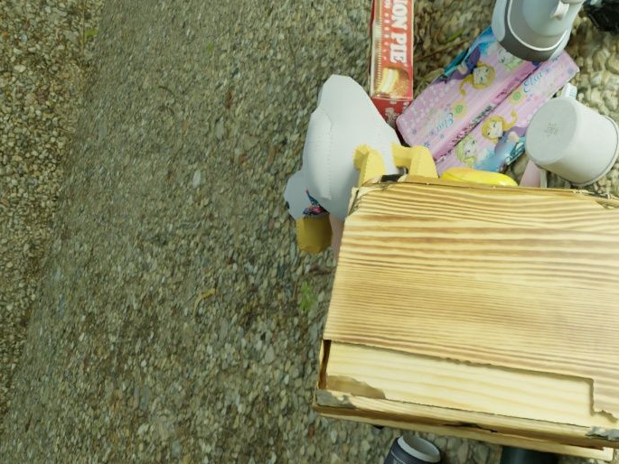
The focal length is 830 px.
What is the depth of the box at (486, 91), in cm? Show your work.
Edge pixels: (563, 51), (461, 166)
Actual size ≈ 19.3 cm
Size in the image = √((563 - 461)² + (166 - 51)²) = 154 px
Depth = focal length × actual size / size in the image = 830 × 19.3 / 154 = 104.0 cm
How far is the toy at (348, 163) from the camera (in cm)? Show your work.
Edge pixels: (298, 246), (426, 149)
Actual size ≈ 21.5 cm
Size in the image = √((426 - 298)² + (246 - 149)²) = 161 px
Depth = focal length × actual size / size in the image = 830 × 21.5 / 161 = 110.8 cm
